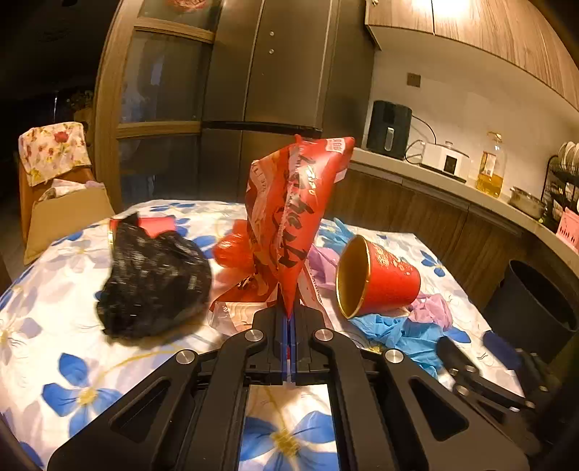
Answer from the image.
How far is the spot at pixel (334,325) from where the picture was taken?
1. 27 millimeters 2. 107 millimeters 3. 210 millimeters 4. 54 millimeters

3.

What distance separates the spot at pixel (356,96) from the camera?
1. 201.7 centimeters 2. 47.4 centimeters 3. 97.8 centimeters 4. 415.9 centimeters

3.

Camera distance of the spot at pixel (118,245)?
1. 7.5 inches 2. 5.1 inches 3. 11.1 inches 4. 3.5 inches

2.

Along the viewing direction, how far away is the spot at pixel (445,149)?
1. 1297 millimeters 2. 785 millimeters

2.

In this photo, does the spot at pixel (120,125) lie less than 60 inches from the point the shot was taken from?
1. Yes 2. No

1.

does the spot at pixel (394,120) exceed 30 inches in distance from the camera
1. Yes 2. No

1.

